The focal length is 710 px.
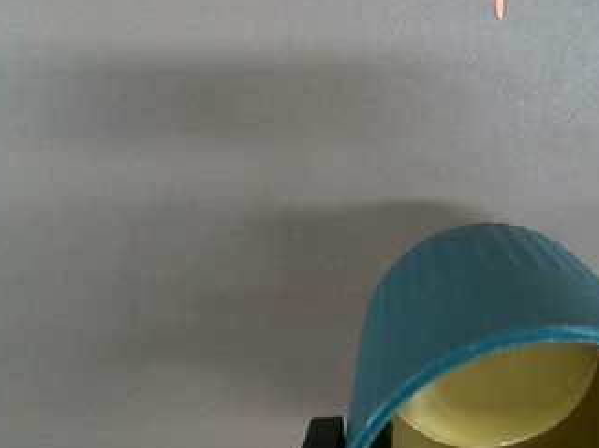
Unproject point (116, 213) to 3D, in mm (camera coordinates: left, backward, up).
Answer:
(66, -274, 4)

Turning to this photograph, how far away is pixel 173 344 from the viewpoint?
281 mm

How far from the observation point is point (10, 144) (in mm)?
274

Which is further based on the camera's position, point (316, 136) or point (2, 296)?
point (2, 296)

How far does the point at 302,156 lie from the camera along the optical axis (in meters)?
0.259

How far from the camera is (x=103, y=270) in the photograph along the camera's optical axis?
279 mm

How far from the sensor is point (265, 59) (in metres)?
0.254

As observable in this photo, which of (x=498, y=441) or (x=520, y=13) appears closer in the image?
(x=498, y=441)

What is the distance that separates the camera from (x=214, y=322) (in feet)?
0.910

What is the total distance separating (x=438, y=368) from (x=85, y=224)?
0.188 metres

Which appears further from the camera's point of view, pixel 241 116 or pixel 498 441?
pixel 241 116

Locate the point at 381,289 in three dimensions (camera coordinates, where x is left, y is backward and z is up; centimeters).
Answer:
(-2.3, -20.2, -1.8)

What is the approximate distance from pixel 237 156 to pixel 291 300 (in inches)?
2.24

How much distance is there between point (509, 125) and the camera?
24.6 cm

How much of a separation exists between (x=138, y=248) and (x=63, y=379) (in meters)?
0.062

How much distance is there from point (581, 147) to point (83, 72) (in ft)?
0.593

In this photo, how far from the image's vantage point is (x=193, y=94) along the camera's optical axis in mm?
260

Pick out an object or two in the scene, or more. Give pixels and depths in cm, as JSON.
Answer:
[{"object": "cup", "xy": [528, 307], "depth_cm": 13.1}]
